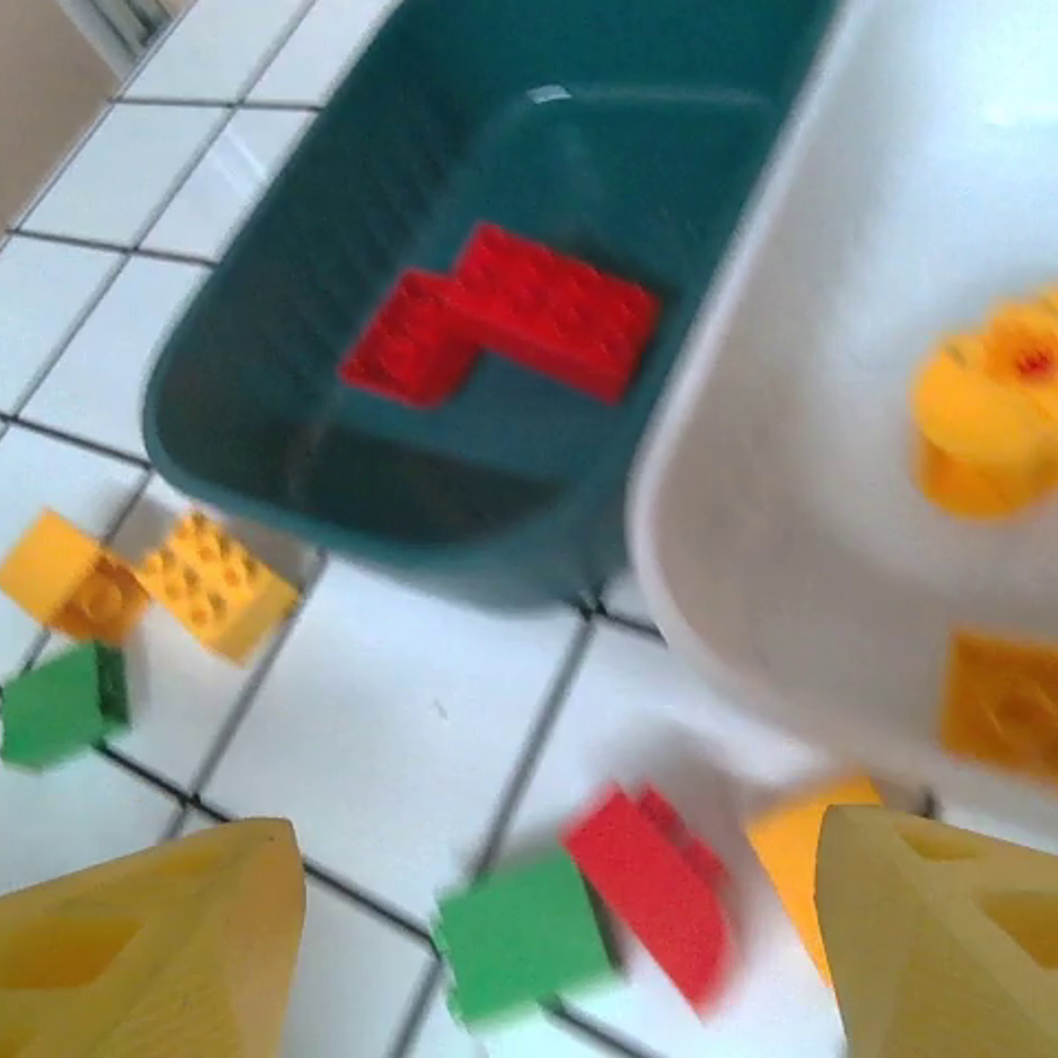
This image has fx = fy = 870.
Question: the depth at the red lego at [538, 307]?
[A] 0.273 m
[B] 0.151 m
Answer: A

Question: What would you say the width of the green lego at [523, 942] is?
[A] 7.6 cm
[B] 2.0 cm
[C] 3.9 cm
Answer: C

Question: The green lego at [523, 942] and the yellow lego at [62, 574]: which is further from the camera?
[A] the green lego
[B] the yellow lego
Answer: B

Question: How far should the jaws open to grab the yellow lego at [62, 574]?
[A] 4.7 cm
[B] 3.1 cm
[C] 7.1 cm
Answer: B

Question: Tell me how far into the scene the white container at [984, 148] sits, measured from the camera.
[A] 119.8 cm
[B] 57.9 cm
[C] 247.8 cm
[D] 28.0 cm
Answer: D

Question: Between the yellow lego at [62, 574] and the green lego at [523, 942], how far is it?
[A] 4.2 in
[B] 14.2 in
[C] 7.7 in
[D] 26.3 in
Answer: C

